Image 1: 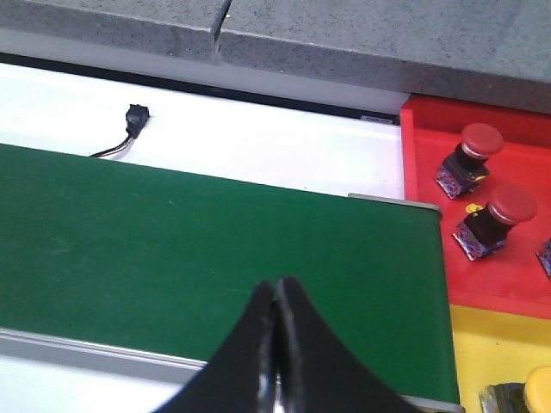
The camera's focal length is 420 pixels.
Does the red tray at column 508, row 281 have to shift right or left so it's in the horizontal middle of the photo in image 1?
Left

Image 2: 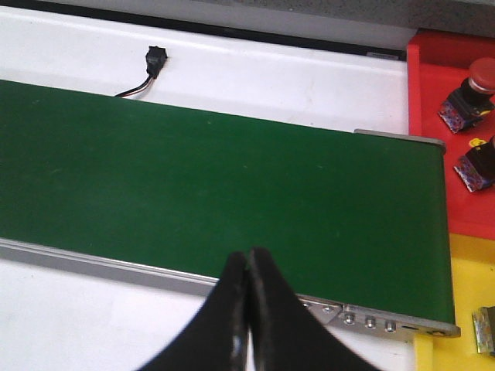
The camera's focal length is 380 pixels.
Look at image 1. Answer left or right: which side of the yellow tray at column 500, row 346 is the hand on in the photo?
Left

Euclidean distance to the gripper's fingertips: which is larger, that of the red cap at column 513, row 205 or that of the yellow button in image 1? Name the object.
The red cap

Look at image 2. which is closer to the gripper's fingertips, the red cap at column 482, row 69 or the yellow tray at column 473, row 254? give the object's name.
The yellow tray

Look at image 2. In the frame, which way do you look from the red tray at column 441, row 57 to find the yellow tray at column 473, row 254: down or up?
Down

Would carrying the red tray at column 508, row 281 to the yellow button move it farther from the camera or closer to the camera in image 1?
Closer

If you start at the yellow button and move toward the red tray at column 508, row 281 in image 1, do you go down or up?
Up

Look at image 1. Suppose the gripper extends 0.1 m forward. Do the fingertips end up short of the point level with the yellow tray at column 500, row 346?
Yes

